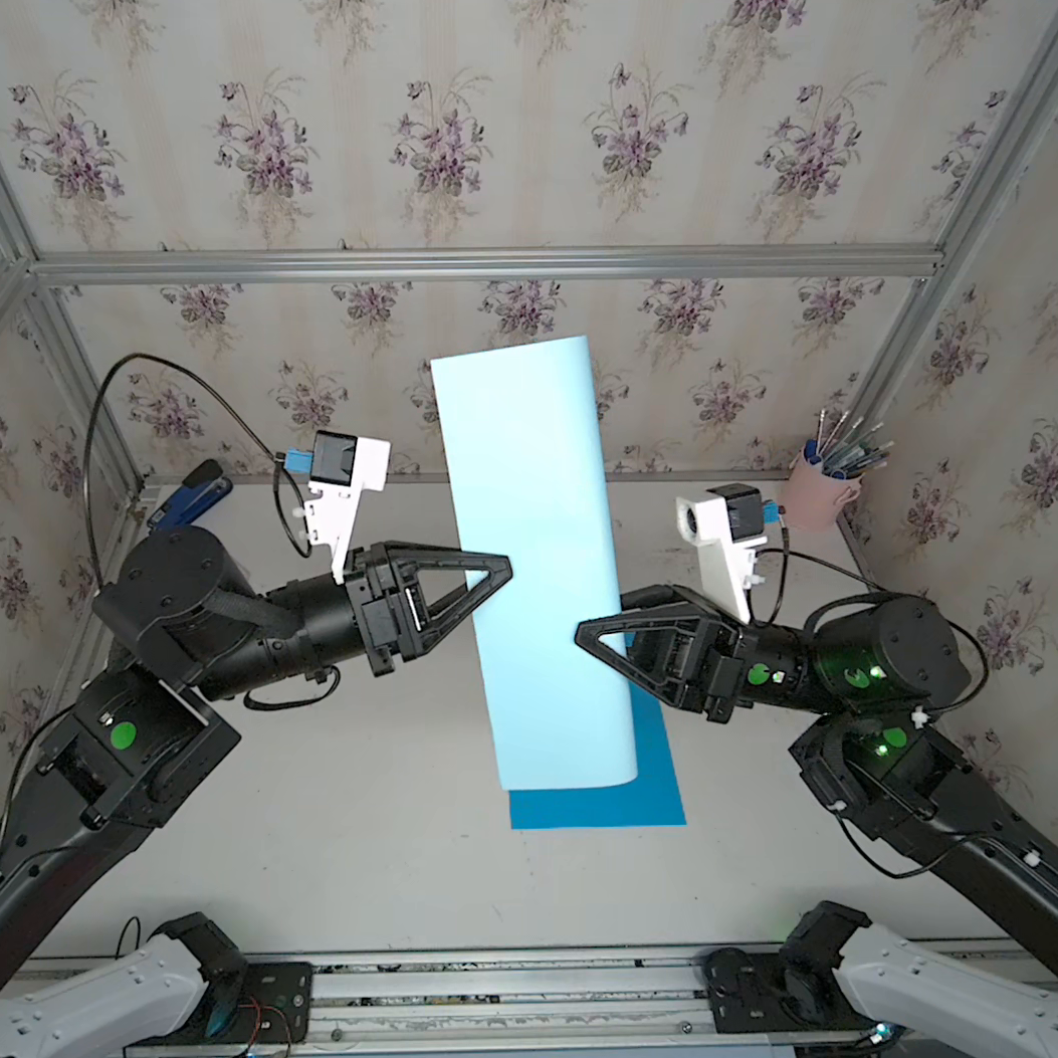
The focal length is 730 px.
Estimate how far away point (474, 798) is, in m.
0.883
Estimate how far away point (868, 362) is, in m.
1.107
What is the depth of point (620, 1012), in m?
0.744
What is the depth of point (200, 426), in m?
1.183
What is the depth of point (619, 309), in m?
1.063
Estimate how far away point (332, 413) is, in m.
1.175
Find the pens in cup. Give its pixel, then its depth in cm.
(843, 450), 113.1 cm
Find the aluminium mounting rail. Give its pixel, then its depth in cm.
(652, 1003), 76.2 cm
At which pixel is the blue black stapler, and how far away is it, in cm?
(199, 492), 116.3 cm
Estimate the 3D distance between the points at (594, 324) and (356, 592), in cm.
78.8
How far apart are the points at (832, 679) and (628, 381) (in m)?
0.763
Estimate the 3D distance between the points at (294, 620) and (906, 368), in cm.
103.6
